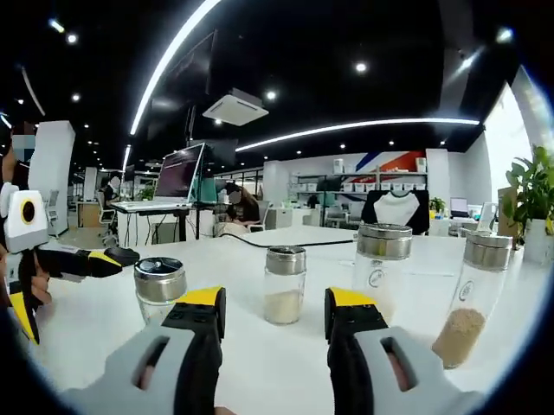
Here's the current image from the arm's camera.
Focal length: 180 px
Query: Need depth of pixel <366, 152> from the camera.
Result: Approximately 183.8 in.
Query: please estimate depth for pixel <231, 303>
Result: Its depth is about 8.8 in.
Query: How far from the camera would you say pixel <254, 220> is?
Result: The camera is 93.7 in from pixel <254, 220>.
Query: What is the direct line distance between pixel <233, 339> and pixel <231, 303>?
Result: Roughly 3.0 in.
Query: What depth would a depth sensor at the camera report for pixel <183, 175>?
Result: About 25.4 in.
Query: What's the z-distance of pixel <180, 264> from the camera?
Result: Depth: 5.1 in.
Query: how far away is pixel <340, 161> from pixel <366, 152>
Result: Best guess: 33.2 in.
Query: Is pixel <233, 339> in front of pixel <340, 161>, as seen from the camera?
Result: Yes.
